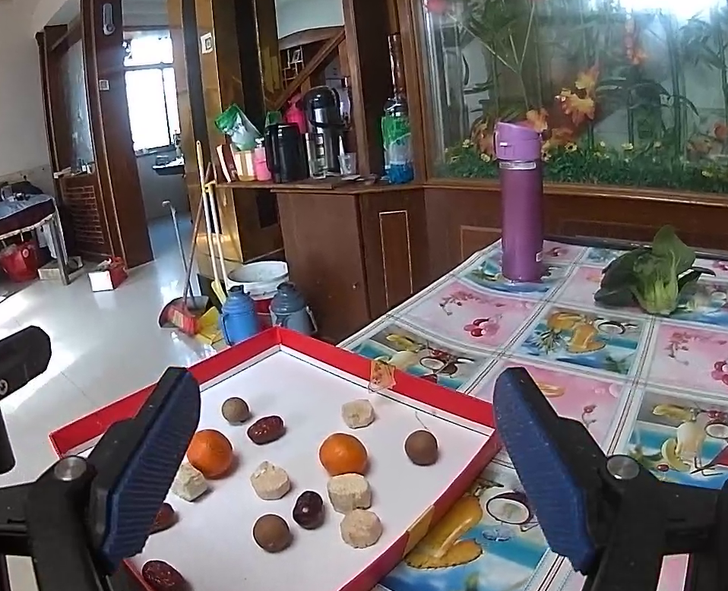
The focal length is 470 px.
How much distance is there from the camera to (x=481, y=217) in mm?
1546

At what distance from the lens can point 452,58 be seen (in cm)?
148.1

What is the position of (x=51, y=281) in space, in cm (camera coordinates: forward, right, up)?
(327.5, -259.4, 5.5)

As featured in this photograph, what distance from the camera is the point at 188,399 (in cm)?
10.8

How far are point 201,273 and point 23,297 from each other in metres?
1.791

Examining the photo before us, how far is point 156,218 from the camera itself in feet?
14.323

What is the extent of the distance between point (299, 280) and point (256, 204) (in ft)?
1.777

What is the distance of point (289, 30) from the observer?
504.9 cm

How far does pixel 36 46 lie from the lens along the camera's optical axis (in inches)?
137.93

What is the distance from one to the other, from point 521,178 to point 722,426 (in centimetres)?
42.1

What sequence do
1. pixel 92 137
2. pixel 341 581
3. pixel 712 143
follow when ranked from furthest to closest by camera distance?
pixel 92 137 → pixel 712 143 → pixel 341 581

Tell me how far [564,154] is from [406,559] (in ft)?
4.661

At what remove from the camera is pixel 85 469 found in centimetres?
7.5

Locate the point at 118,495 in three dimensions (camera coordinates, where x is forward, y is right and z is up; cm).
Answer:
(7.2, -4.5, -3.8)

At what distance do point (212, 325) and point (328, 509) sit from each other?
84.80 inches

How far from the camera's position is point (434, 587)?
0.231 m

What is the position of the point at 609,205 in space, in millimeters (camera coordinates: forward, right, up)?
(1257, 743, 254)

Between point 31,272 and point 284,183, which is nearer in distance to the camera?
point 284,183

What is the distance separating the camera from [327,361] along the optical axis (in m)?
0.452

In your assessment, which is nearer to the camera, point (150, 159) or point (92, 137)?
point (92, 137)

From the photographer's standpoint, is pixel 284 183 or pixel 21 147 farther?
pixel 21 147

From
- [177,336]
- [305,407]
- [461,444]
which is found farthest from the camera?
[177,336]

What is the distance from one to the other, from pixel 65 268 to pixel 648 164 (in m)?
3.870
